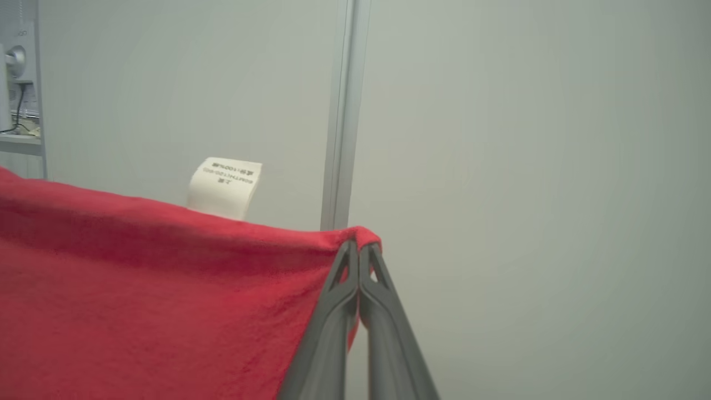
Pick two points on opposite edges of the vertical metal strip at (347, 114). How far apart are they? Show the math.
Physical span ~ 6.0 cm
Edge pixels: (329, 113), (358, 116)
Apparent span = sqrt((358 - 329)**2 + (116 - 113)**2) = 29 px
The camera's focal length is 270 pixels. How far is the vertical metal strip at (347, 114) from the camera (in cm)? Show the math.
Distance = focal length * physical span / apparent span = 270 * 6.0 / 29 = 55.9 cm
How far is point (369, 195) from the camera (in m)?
0.530
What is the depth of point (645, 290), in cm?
39.1
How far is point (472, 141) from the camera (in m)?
0.453
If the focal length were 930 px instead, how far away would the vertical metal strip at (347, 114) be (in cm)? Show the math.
Distance = focal length * physical span / apparent span = 930 * 6.0 / 29 = 192.4 cm
